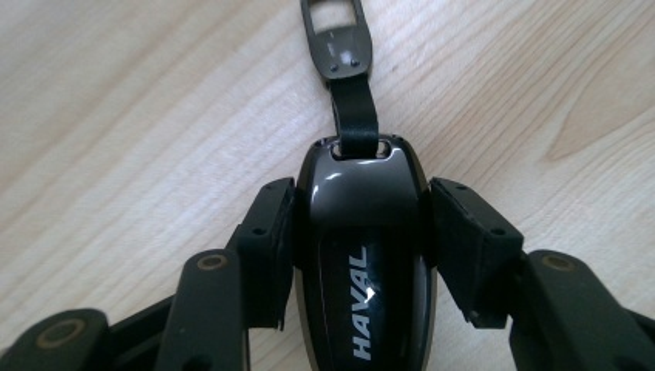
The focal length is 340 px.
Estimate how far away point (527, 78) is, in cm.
12.7
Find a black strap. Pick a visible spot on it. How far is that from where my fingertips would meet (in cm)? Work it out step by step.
Where the fingertips would meet: pixel (356, 207), depth ≈ 11.4 cm
Black strap: pixel (352, 105), depth ≈ 9.2 cm
Ahead = object depth - fingertip depth = 9.2 - 11.4 = -2.2 cm
Right of the fingertips ≈ -0.3 cm
Down from the fingertips ≈ -2.9 cm
Total distance = √(ahead² + right² + down²) = √((-2.2)² + (-0.3)² + (-2.9)²) = 3.7 cm
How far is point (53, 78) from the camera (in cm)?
12.8
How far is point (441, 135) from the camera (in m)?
0.13
